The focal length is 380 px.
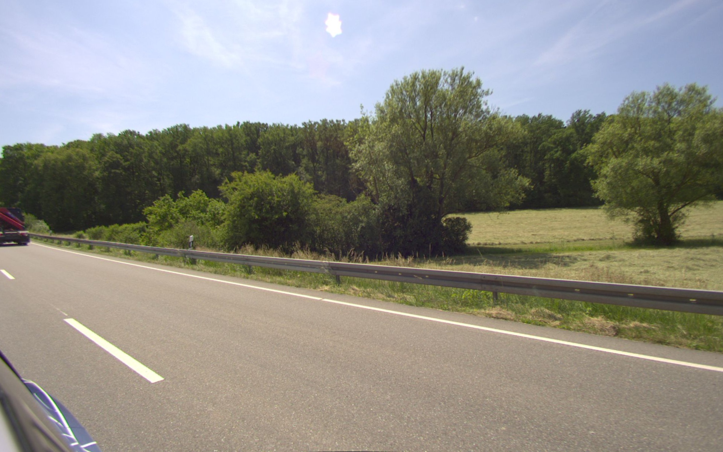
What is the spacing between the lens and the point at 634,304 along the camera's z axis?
5169mm

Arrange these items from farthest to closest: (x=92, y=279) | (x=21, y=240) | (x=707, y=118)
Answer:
(x=21, y=240) → (x=707, y=118) → (x=92, y=279)

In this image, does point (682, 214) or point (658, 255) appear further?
point (682, 214)

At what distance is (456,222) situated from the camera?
3029 cm

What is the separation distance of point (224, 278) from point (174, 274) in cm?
245

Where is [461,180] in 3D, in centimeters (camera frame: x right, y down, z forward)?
(826, -333, 2952)

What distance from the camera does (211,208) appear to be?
3981cm

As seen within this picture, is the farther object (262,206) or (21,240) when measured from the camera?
(21,240)

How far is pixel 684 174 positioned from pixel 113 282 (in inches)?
1448

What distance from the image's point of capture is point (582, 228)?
51.2m

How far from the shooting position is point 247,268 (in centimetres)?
1201

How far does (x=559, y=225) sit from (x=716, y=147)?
111 ft

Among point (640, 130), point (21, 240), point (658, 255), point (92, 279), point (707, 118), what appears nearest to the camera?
point (92, 279)

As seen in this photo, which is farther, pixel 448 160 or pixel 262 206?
pixel 448 160

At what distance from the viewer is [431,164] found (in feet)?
88.9

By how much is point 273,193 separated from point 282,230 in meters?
2.52

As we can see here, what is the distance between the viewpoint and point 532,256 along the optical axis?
25.5 meters

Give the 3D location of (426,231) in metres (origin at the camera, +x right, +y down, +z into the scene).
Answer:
(5.47, 0.47, 28.95)

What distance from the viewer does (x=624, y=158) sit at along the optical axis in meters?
29.1

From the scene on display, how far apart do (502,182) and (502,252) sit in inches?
209

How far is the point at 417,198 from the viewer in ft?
93.8

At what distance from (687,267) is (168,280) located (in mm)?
22499

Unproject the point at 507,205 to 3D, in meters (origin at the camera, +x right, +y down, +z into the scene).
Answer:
(12.82, -1.58, 31.67)
